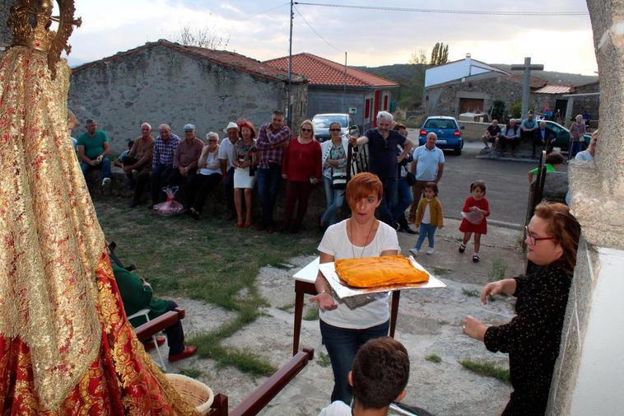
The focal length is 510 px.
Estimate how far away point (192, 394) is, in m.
2.705
